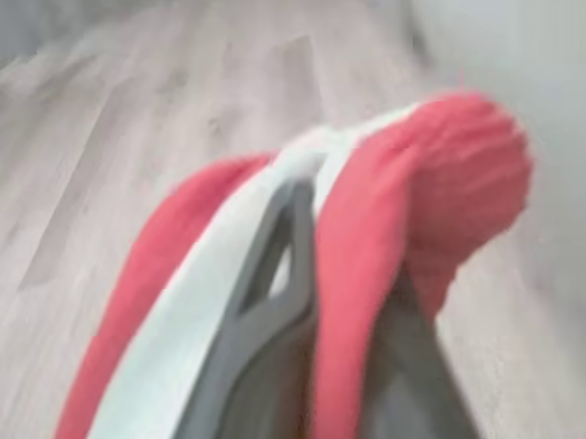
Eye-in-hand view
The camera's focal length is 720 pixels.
Input: please estimate depth for pixel (576, 367)
[meters] Answer in JSON.
Output: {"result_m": 0.83}
Input: the depth at pixel (329, 33), in meters? Answer in JSON.
Output: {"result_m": 2.09}
Input: What's the range from the camera to pixel (497, 275), in meters? Answer in JSON.
Output: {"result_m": 1.01}
Input: Which is more close to camera, pixel (560, 363) or pixel (300, 0)? Answer in JSON.
Output: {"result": "pixel (560, 363)"}
Input: Quick one: depth of pixel (369, 15), in meters? Answer in JSON.
Output: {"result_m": 2.08}
Input: How far from pixel (329, 33) is pixel (576, 367), in meters? Answer in JSON.
Output: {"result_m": 1.47}
Input: how far apart pixel (300, 0) and pixel (190, 74)
[meters] Answer in JSON.
Output: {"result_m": 0.51}
